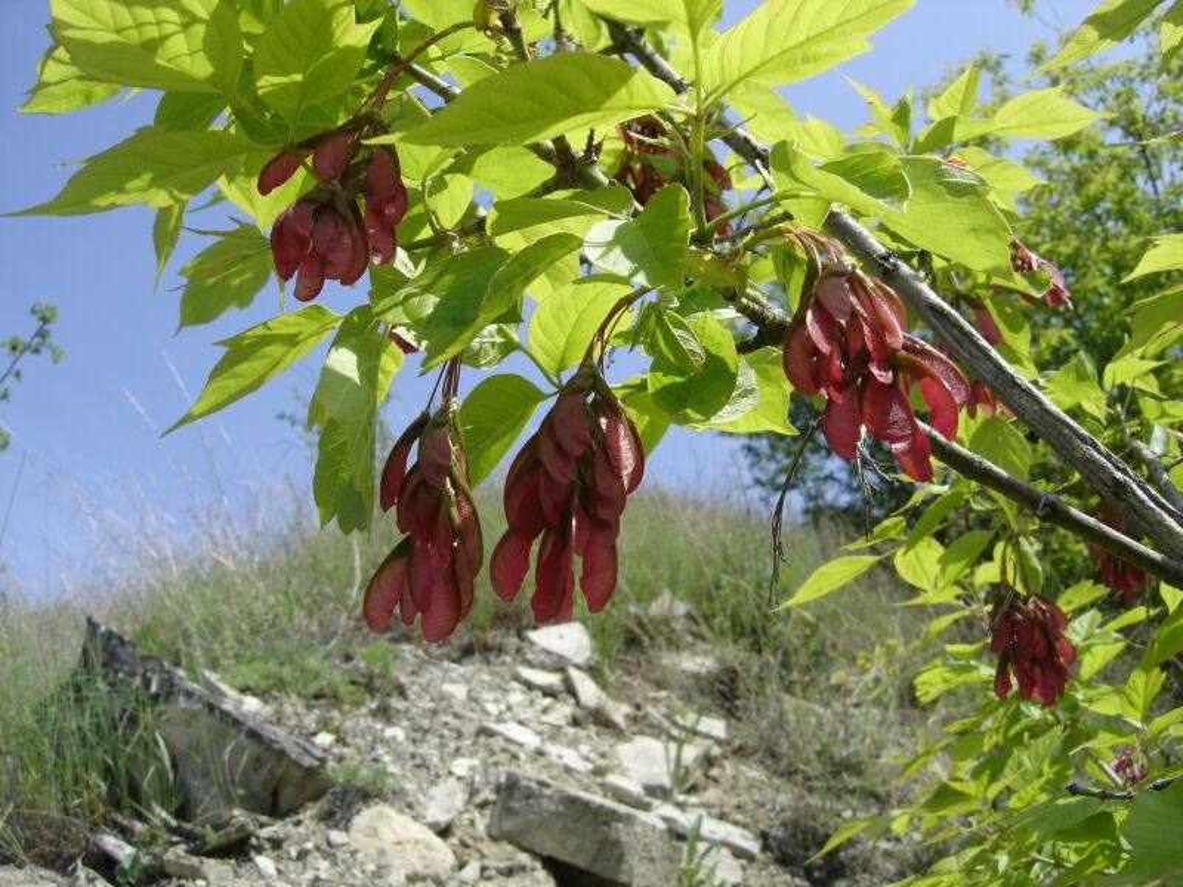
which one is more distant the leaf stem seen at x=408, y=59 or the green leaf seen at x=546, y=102 The leaf stem sits farther back.
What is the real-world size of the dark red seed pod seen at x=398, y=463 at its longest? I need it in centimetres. 3.3 centimeters or so.
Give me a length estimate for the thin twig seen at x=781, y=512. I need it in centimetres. My estimate is 6.9 centimeters.
